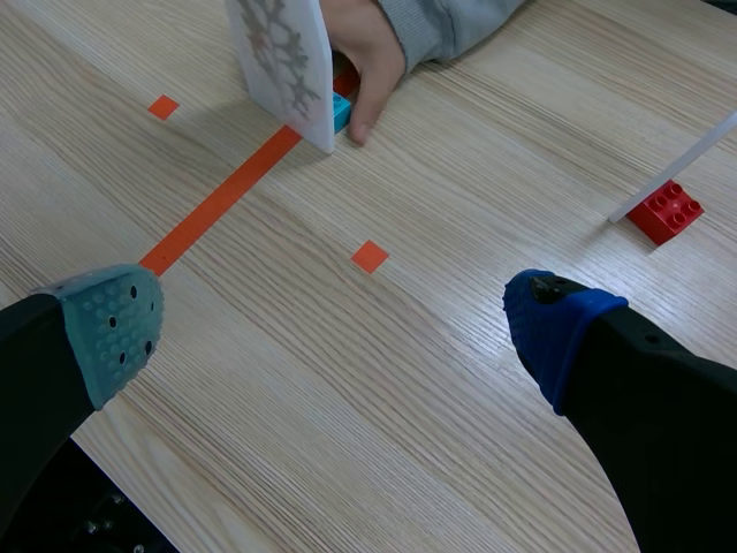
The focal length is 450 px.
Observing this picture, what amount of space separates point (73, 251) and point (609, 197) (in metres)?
0.400

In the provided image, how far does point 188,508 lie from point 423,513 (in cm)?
13.7

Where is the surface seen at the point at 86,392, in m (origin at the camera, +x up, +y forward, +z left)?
(-0.025, 0.095, 0.062)

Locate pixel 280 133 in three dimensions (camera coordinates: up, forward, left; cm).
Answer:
(11.4, 36.3, 7.7)

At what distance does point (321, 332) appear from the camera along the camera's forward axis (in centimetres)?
30.2

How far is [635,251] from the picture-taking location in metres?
0.327

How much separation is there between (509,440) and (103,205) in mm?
331

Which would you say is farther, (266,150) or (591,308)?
(266,150)

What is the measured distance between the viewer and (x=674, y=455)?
6.8 cm

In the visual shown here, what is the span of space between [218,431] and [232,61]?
0.306 meters

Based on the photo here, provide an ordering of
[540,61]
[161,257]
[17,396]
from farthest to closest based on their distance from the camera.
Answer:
[540,61] > [161,257] > [17,396]

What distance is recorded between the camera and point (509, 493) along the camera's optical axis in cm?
26.6

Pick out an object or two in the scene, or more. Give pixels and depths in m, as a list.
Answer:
- card (279,63): 0.306 m
- blue brick (342,112): 0.350 m

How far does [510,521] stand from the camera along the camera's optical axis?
0.855ft

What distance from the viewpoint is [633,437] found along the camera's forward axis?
0.076 m

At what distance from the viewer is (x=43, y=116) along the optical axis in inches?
14.36

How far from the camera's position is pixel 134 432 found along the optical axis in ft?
0.904

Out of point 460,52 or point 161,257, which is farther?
point 460,52
